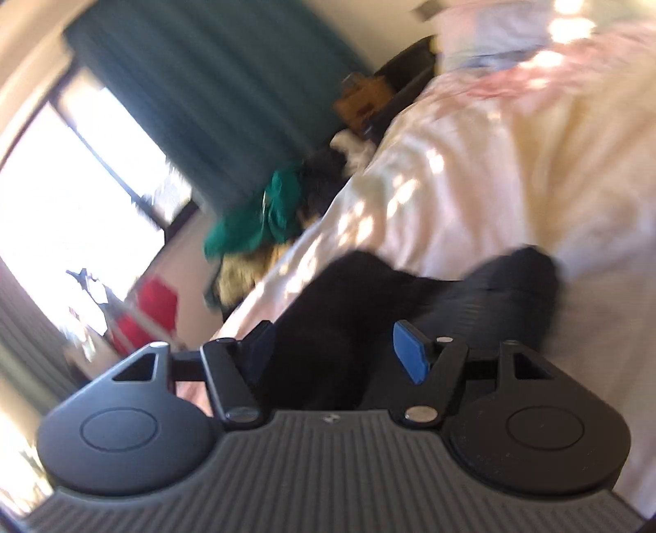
[request] Which of the two, the surface at 117,351 or the bed cover near 492,164, is further from the camera?
[reply] the surface at 117,351
[request] How much distance lies between the surface at 210,495 and the bed cover near 492,164, point to point?
[reply] Approximately 0.377 meters.
[request] Report the depth value at the surface at 185,271.
[reply] That's 1.516 meters.
[request] Estimate depth: the surface at 181,183.
[reply] It's roughly 1.545 meters from the lens.
